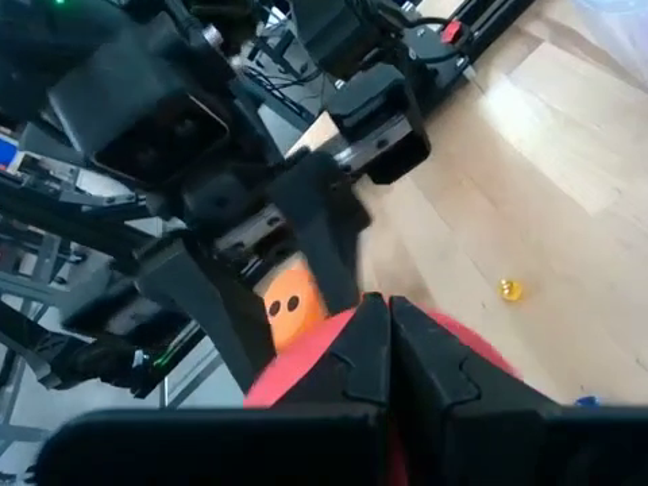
Give me the depth of the spot at pixel (554, 100). (in inches)
Answer: Approx. 15.1 inches
How far from the camera would you say the spot at pixel (246, 203) is? (in inches)
Answer: Approx. 7.2 inches
Depth estimate for the spot at pixel (359, 313), please. (in inches)
Answer: Approx. 3.6 inches
Camera distance of the spot at pixel (405, 309)? (in inches)
Answer: Approx. 3.7 inches
Could you estimate how far the spot at pixel (636, 197) is from the camera? (in inches)
Answer: Approx. 11.8 inches
